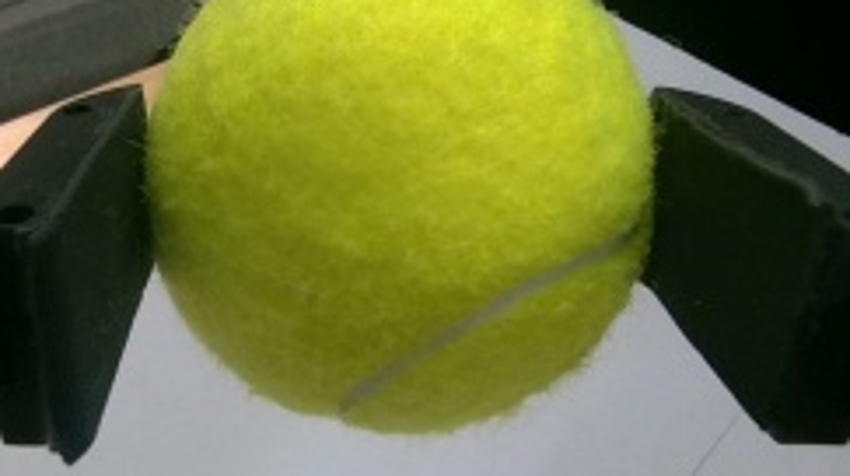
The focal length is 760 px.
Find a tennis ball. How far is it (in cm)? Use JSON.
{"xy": [400, 162], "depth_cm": 8.8}
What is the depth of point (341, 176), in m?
0.090
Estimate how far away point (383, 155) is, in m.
0.088
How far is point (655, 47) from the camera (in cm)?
56.9
